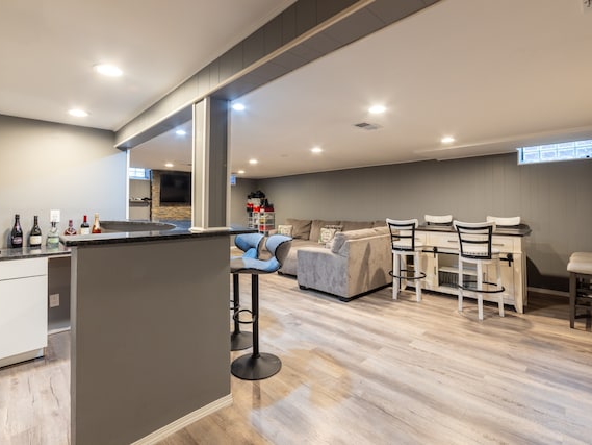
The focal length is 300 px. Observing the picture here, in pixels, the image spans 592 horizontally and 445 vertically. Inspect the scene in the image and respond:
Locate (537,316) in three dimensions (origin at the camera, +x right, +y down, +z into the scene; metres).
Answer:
(2.86, 1.11, 3.67)

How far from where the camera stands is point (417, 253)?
4270mm

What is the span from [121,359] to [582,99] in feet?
13.2

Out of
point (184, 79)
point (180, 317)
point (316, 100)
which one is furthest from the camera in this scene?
point (316, 100)

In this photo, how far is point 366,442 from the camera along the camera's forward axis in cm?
163

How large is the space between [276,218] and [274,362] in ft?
21.6

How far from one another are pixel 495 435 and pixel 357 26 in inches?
87.9

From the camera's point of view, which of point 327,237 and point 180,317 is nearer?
point 180,317

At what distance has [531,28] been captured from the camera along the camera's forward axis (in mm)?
1641

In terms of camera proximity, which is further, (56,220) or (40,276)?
(56,220)

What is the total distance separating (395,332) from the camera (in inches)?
122

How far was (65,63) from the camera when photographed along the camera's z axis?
188 centimetres

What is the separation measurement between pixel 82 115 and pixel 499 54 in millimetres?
3515

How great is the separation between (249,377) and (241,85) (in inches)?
79.8

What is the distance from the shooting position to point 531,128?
3645 mm

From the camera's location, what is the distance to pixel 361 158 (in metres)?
5.74

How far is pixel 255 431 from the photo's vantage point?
168 cm

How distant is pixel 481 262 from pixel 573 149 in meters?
2.38

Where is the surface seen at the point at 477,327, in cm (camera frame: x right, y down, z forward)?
(194, 113, 330)

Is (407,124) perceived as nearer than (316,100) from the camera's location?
No

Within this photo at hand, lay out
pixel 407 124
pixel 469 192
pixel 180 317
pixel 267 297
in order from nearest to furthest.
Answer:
pixel 180 317, pixel 407 124, pixel 267 297, pixel 469 192

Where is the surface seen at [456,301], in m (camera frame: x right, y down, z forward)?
(2.22, 1.10, 4.24)

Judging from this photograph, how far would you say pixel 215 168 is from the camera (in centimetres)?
196
